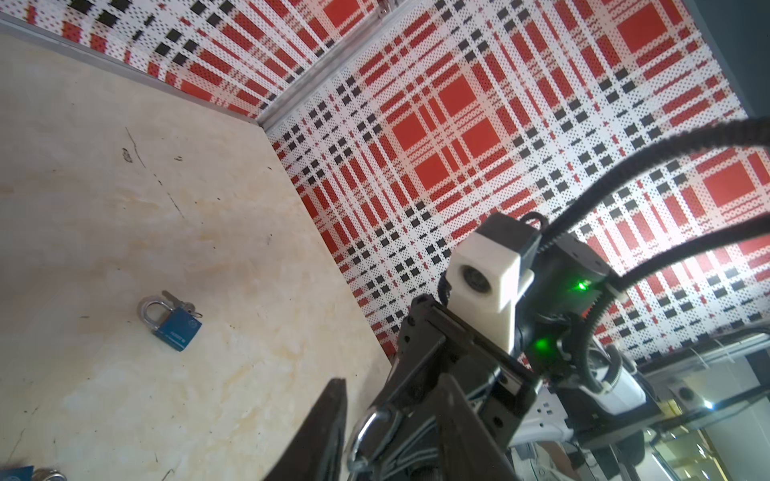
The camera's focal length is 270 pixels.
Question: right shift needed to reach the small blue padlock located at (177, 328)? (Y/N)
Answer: N.

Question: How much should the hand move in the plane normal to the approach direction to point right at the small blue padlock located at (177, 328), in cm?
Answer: 24 centimeters left, then 14 centimeters down.

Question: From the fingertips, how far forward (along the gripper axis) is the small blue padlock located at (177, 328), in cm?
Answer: About 18 centimeters.

